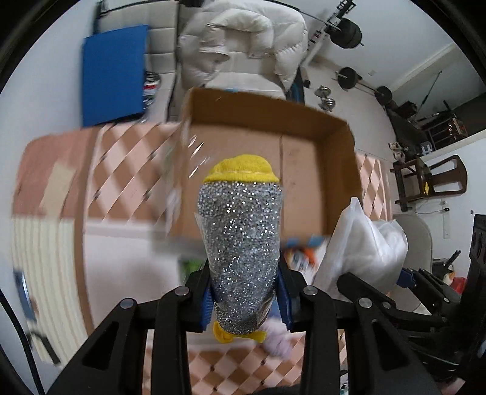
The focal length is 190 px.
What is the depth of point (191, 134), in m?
0.326
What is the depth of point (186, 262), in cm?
29.9
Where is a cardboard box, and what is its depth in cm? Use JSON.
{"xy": [307, 145], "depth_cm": 38.7}
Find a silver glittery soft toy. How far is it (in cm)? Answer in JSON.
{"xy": [240, 195], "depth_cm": 7.4}
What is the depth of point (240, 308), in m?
0.086
